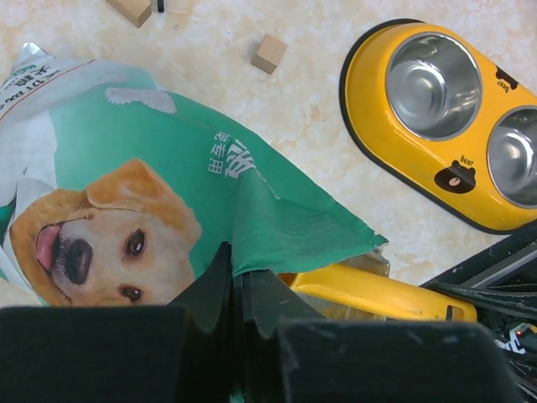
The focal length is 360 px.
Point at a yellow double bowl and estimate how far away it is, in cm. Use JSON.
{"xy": [450, 125], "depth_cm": 47.9}
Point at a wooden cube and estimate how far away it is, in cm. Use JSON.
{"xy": [272, 48], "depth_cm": 43.4}
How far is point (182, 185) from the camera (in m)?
0.17
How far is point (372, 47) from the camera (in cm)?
47.0
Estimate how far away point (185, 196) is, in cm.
17.0
